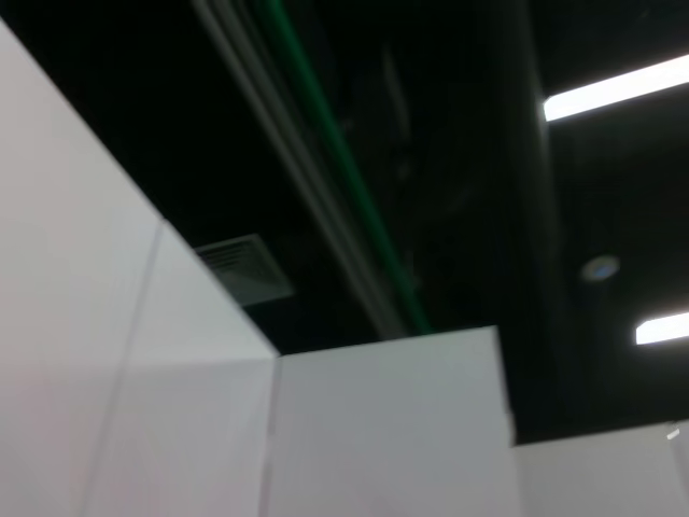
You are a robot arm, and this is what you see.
- closer to viewer the spot at (120, 73) vs the spot at (468, 301): spot at (120, 73)
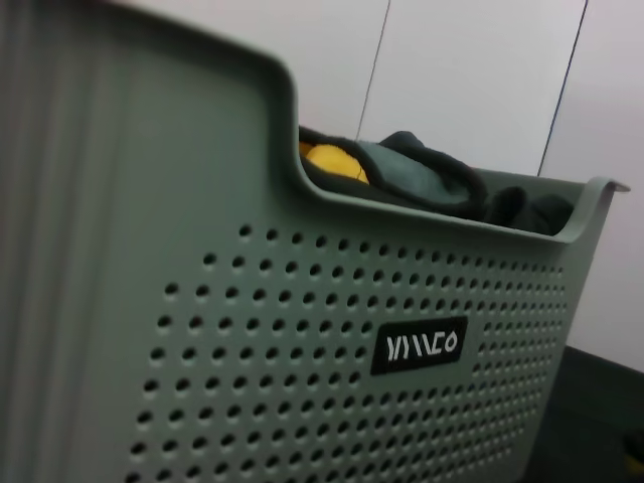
- closer to viewer the spot at (63, 78) vs the spot at (507, 36): spot at (63, 78)
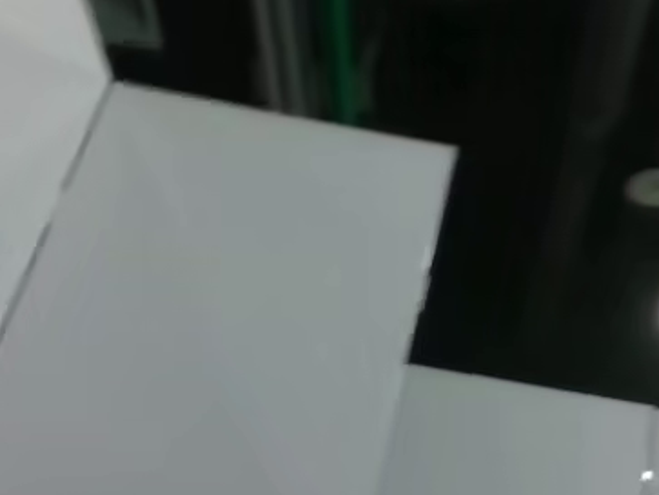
- closer to viewer the spot at (594, 327) vs the spot at (425, 19): spot at (425, 19)
